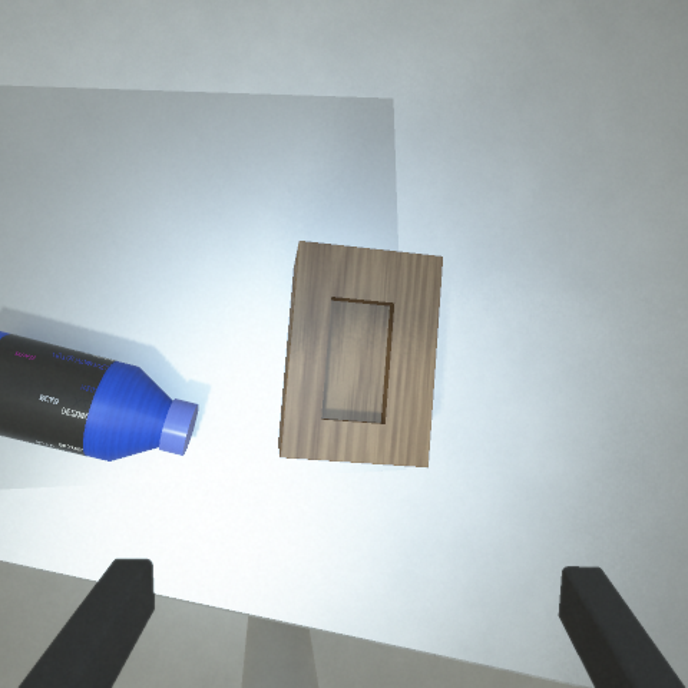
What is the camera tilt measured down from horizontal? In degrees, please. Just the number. 82
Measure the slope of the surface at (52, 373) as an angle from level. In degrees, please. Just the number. 30
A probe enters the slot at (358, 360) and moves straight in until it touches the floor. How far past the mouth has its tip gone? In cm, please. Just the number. 1.3
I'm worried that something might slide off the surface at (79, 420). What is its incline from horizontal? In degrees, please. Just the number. 14
